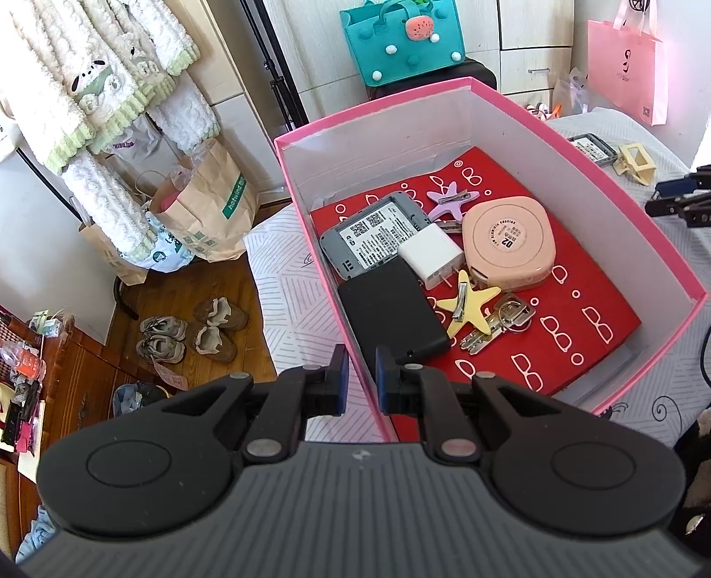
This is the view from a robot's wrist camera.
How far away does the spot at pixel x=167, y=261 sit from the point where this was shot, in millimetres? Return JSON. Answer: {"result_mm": 1055}
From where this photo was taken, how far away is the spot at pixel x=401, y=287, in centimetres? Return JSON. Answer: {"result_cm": 25.8}
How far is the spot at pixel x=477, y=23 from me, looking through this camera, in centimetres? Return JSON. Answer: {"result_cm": 79.1}
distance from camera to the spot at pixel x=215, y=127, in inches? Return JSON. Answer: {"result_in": 39.6}
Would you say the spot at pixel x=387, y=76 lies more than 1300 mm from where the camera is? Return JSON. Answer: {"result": false}
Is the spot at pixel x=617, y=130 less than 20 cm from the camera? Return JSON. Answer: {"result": false}
